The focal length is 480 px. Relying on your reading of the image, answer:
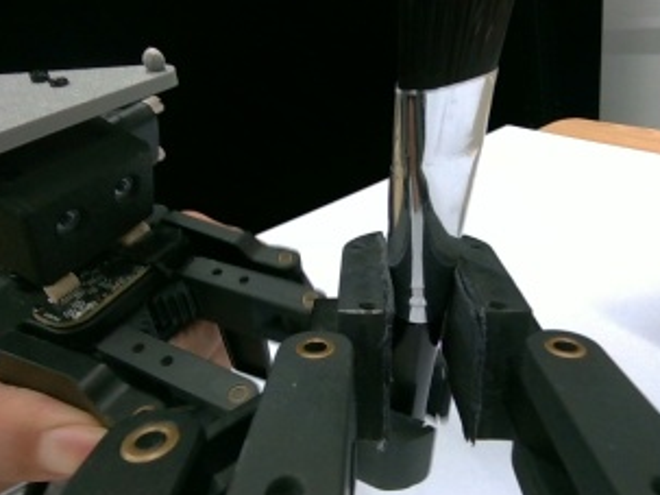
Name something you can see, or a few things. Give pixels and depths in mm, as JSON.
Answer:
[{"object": "silver ferrule", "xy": [438, 136], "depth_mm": 70}]

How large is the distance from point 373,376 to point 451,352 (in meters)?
0.019

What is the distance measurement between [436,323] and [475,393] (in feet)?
0.054

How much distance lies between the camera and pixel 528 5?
121.7 centimetres

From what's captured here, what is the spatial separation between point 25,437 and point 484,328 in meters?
0.116

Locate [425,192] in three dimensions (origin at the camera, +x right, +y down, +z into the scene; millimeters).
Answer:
(15, -9, 75)

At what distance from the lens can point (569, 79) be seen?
1.309m

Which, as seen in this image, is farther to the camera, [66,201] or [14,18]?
[14,18]

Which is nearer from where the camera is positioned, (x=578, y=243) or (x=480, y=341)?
(x=480, y=341)

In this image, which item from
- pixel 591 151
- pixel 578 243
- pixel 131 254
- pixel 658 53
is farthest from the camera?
pixel 658 53

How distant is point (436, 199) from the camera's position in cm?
7.5

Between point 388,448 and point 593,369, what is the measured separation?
56 mm

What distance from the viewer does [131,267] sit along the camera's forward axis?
0.156m

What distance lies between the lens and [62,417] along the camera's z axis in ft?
0.402

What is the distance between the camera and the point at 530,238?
0.346m

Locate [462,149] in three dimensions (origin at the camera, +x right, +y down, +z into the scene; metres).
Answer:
(0.021, -0.015, 0.072)

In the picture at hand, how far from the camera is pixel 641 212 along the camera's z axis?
331 millimetres

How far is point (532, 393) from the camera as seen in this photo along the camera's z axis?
2.52 inches
